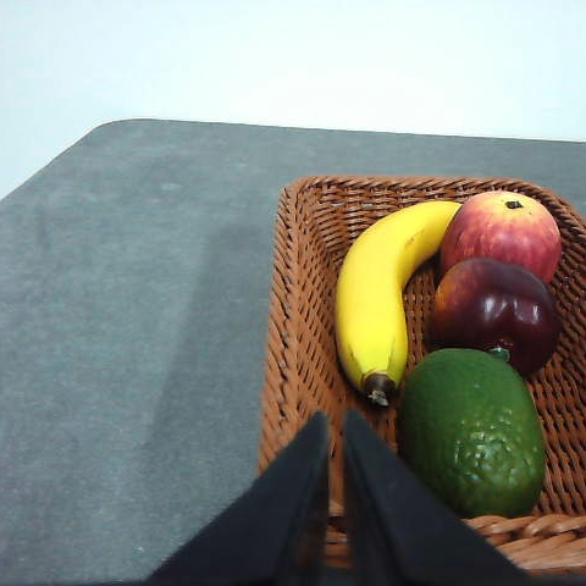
### how far left-right is the dark maroon fruit relative to the hand
Report lengths in centimeters. Reply in plain English.
About 7.7cm right, I think.

### how far left-right is the banana relative to the hand
Report lengths in centimeters. Reply in plain English.
About 2.4cm right, I think.

### how far left-right is the red-orange apple relative to the hand
Report lengths in centimeters. Reply in plain English.
About 9.3cm right, I think.

### how far left-right is the brown wicker basket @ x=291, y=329 relative to the hand
Report lengths in centimeters. Reply in plain English.
About 2.1cm left, I think.

### how far left-right is the avocado relative to the hand
Report lengths in centimeters. Reply in plain English.
About 4.8cm right, I think.

### What is the depth gap between the gripper fingertips and the dark maroon fruit, along the approach direction only? Report lengths in centimeters. Reply in plain English.
I'd say 14.5cm.

### Vertical misalignment, gripper frame, to the avocado: how much and which way? Report lengths in centimeters. Reply in plain English.
The avocado is 4.5cm down.

